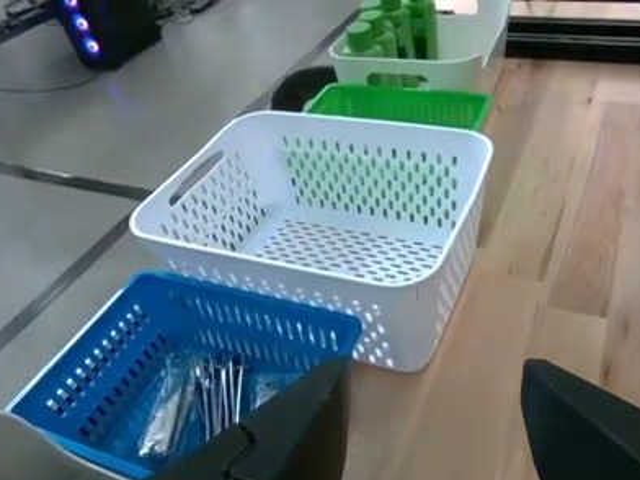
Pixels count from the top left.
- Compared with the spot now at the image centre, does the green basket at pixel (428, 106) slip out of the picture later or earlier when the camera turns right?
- later
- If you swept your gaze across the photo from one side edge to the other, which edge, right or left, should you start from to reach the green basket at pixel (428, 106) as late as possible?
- left
